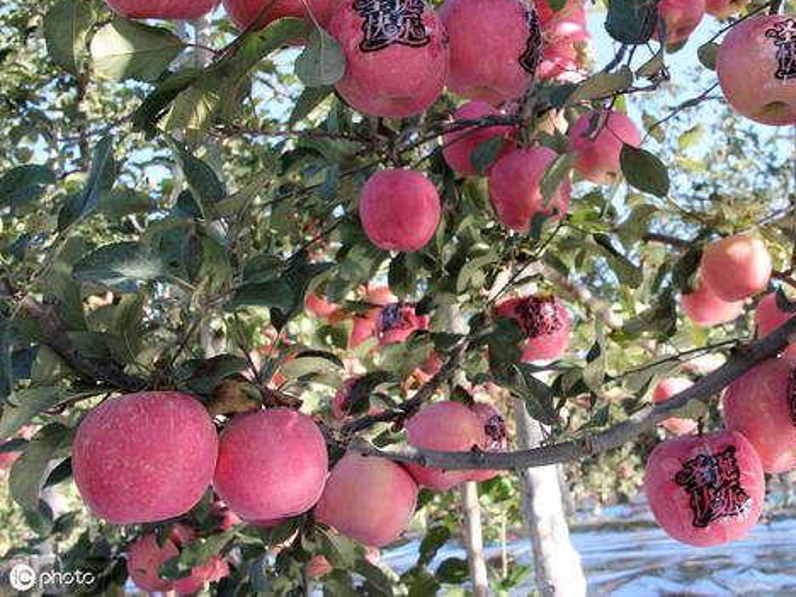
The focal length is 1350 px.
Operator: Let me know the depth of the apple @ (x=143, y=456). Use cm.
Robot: approximately 81.4 cm
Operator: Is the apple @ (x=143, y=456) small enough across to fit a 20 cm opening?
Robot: yep
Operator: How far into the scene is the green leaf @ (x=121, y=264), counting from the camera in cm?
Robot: approximately 82.1 cm
